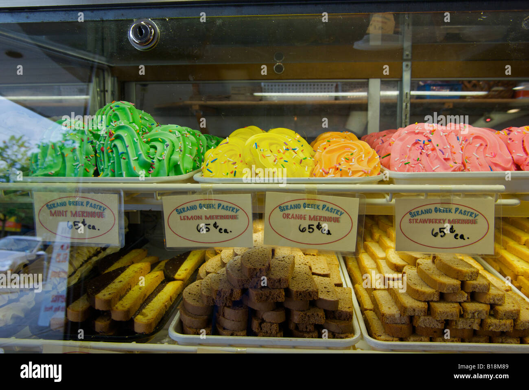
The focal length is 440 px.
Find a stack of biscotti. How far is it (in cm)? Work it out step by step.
Pixel: (275, 295)
Opposite edges: (185, 291), (352, 298)
Size in pixels = √((352 - 185)² + (298 - 291)²) = 167 px
True size ≈ 23.9 cm
Distance = focal length × true size / size in pixels = 440 × 23.9 / 167 = 63.0 cm
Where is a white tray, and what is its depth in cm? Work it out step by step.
Pixel: (264, 341)
Opposite edges: (172, 337), (359, 334)
Size in pixels = √((359 - 172)² + (337 - 334)²) = 187 px
True size ≈ 25.8 cm
Distance = focal length × true size / size in pixels = 440 × 25.8 / 187 = 60.7 cm
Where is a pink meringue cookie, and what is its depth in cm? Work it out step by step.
Pixel: (425, 149)
Opposite edges: (391, 148), (460, 150)
Size in pixels = √((460 - 391)² + (150 - 148)²) = 69 px
True size ≈ 8.9 cm
Distance = focal length × true size / size in pixels = 440 × 8.9 / 69 = 56.8 cm
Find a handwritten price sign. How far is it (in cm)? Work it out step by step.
Pixel: (444, 226)
Opposite edges: (397, 224), (493, 226)
Size in pixels = √((493 - 397)² + (226 - 224)²) = 96 px
True size ≈ 11.6 cm
Distance = focal length × true size / size in pixels = 440 × 11.6 / 96 = 53.2 cm
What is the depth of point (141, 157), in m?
0.57
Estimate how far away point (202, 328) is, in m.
0.63
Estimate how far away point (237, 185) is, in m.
0.53
